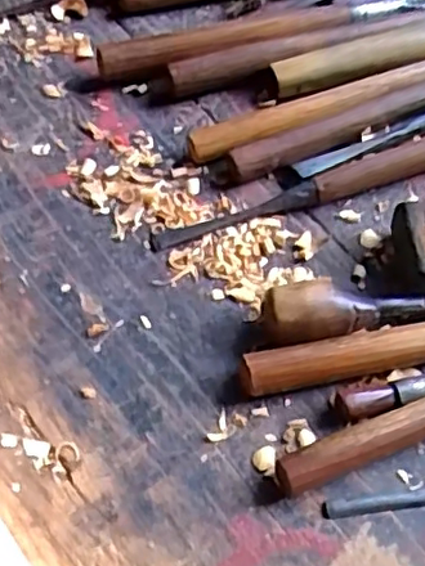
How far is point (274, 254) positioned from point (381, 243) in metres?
0.054

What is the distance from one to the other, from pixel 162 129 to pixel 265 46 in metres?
0.074

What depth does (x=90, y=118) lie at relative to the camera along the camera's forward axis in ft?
1.391

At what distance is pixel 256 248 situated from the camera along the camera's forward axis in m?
0.375

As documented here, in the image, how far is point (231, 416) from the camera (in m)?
0.329

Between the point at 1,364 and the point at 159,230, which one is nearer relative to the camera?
the point at 1,364

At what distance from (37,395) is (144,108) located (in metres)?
0.180

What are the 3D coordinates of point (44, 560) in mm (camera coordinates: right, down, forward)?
(-68, 112, 296)

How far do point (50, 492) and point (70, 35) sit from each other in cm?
27.5

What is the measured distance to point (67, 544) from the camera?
299mm

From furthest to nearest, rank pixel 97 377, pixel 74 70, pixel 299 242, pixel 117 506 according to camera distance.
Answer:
1. pixel 74 70
2. pixel 299 242
3. pixel 97 377
4. pixel 117 506

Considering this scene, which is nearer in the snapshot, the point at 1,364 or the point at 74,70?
the point at 1,364

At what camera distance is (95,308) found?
0.358 m

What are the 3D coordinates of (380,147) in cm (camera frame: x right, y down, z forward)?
(9.0, -7.2, 40.1)

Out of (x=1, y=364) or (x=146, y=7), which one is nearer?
(x=1, y=364)

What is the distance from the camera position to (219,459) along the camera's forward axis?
318mm

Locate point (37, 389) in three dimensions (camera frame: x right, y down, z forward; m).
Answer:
(-0.078, 0.048, 0.337)

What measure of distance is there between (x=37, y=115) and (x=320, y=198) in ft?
0.530

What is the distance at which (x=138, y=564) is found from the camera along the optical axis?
11.62 inches

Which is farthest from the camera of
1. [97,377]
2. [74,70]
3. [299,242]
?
[74,70]

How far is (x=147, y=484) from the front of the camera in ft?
1.026

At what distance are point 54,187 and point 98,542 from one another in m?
0.188

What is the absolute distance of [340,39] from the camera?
432 mm
